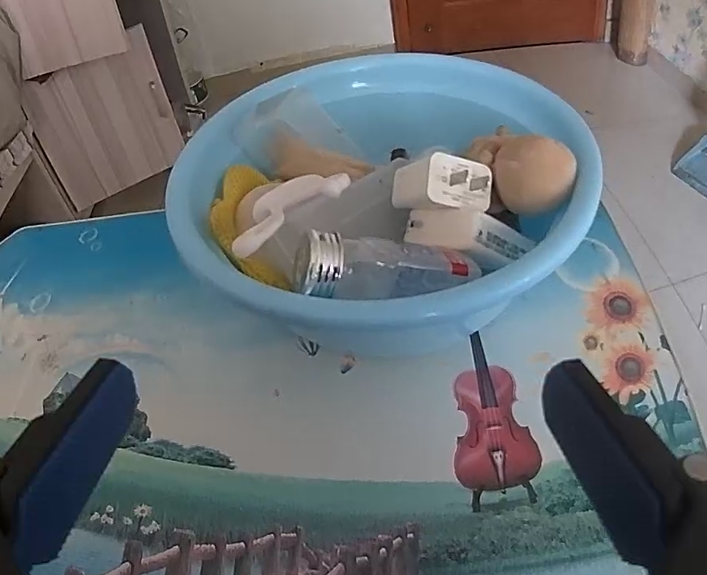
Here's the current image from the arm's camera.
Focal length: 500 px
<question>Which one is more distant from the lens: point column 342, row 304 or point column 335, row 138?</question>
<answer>point column 335, row 138</answer>
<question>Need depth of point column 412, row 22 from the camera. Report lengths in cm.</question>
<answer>150</answer>
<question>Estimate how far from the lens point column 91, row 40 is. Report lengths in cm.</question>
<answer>78</answer>
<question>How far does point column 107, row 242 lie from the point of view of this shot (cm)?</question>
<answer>39</answer>
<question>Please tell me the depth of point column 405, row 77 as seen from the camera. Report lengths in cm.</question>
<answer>34</answer>
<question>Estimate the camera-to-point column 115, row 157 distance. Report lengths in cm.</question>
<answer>108</answer>
